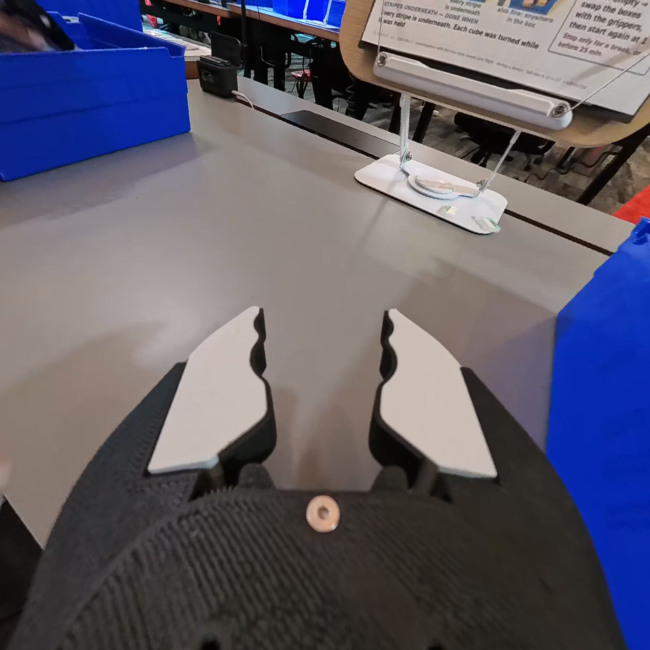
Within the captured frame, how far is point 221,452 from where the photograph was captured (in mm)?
64

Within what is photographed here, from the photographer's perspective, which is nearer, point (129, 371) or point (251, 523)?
point (251, 523)

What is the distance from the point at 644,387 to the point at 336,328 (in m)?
0.182

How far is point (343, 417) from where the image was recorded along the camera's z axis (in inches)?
7.38

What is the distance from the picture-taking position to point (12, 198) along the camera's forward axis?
0.282 meters

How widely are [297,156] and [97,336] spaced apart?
407mm

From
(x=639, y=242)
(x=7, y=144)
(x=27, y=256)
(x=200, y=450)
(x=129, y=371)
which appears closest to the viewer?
(x=200, y=450)

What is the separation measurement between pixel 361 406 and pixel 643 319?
17.4cm

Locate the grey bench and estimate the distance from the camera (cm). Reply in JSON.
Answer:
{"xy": [246, 229], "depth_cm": 30.8}

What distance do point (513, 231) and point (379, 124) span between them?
3.336 meters

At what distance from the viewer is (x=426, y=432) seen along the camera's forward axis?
2.77 inches

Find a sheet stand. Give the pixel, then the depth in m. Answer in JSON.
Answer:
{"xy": [433, 190], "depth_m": 0.420}

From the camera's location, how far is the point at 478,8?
0.267 metres

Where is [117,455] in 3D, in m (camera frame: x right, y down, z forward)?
(-0.048, 0.030, 0.063)

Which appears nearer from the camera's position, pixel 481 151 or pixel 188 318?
pixel 188 318

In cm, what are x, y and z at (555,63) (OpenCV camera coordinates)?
(21.6, -24.6, 25.6)

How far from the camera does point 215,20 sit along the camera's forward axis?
1860 millimetres

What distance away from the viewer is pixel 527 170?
280.5 cm

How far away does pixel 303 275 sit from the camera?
273 millimetres
